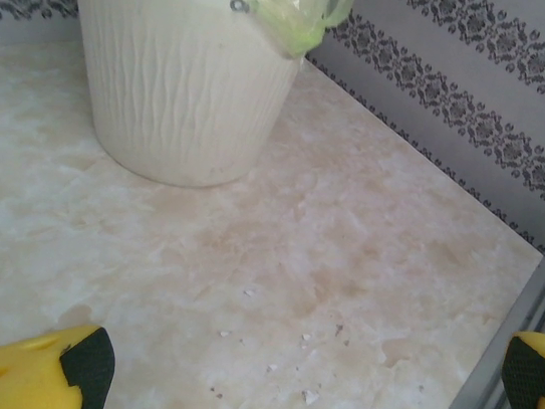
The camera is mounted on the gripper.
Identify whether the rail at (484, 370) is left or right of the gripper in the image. right
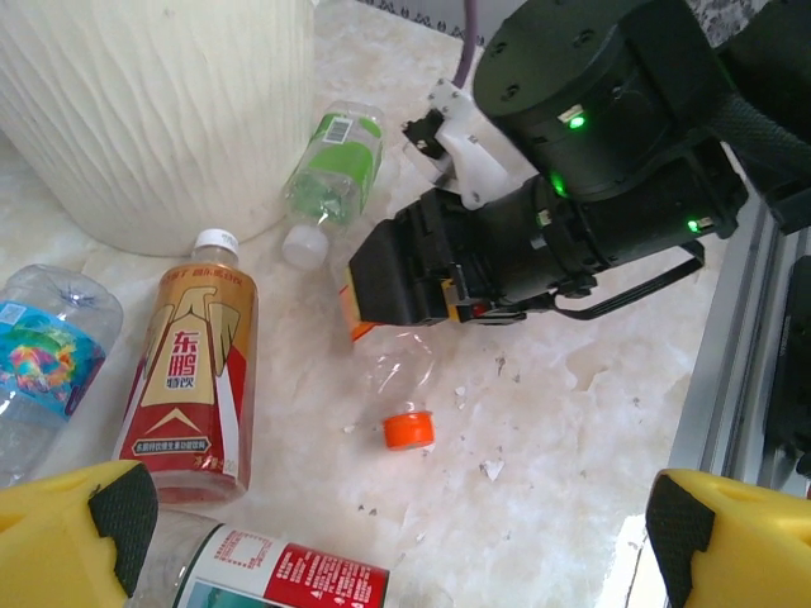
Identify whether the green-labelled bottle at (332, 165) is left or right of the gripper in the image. left
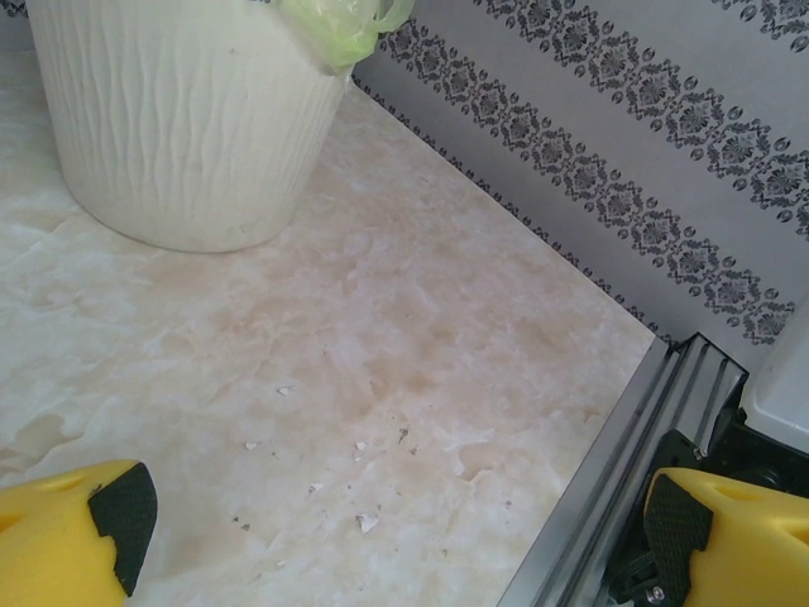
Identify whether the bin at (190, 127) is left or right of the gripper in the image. left
